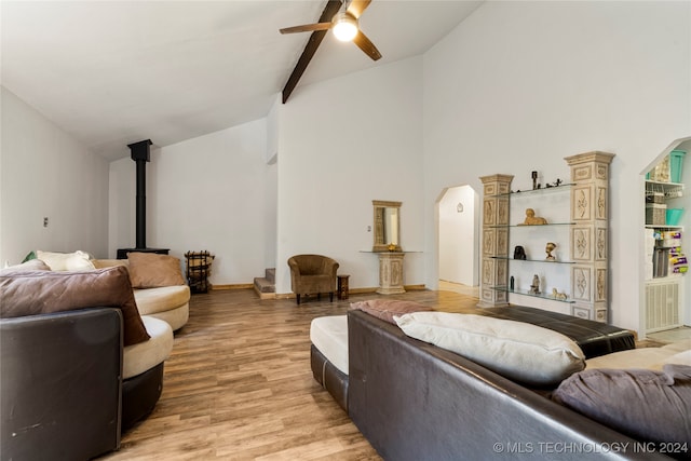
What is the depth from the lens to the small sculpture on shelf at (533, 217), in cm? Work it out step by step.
Edges: (523, 222), (547, 222)
Actual span across the line of sight ≈ 35.0 cm
Span in pixels = 547 - 523 = 24 px
Focal length ≈ 310 px
Depth = focal length * actual span / span in pixels = 310 * 35.0 / 24 = 452.1 cm
